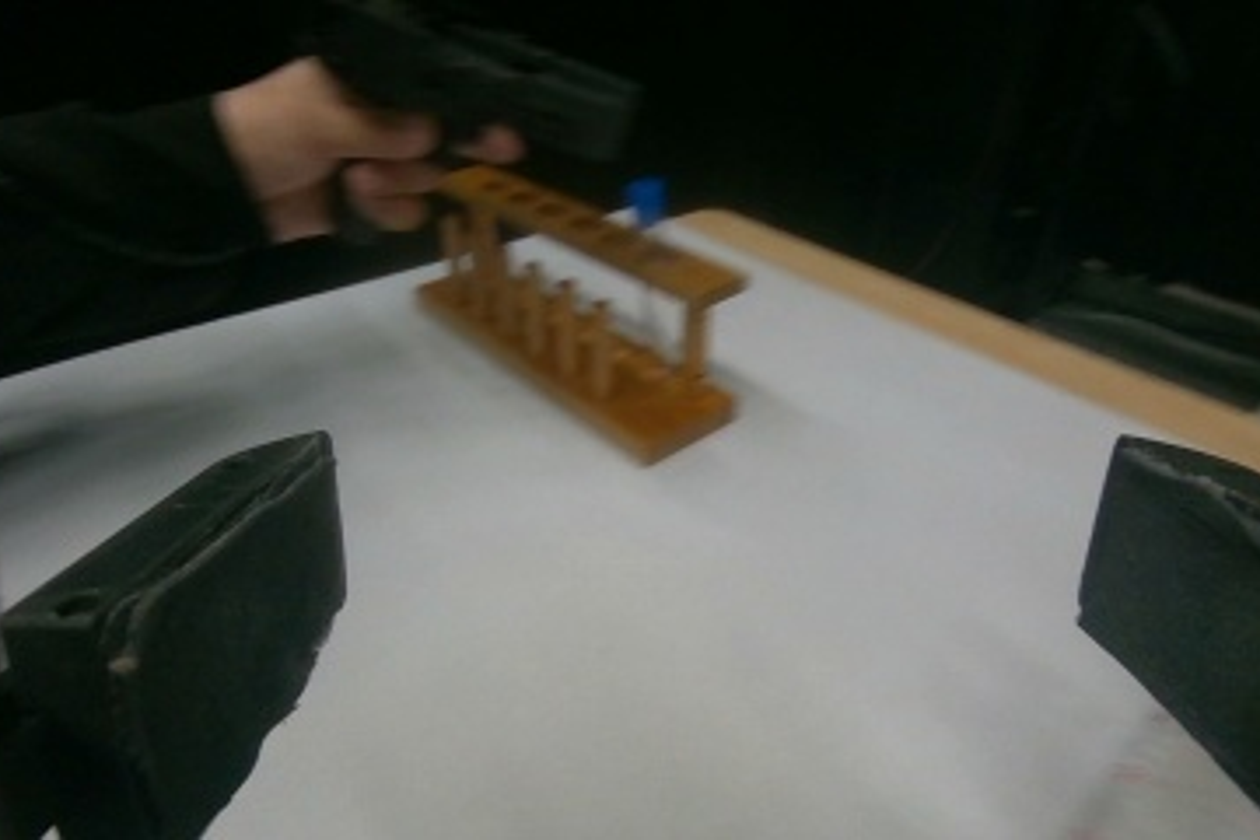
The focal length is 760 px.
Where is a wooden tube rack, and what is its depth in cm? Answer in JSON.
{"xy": [645, 397], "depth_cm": 41.0}
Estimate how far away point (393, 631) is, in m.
0.298
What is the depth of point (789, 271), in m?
0.624
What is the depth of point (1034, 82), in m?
1.352
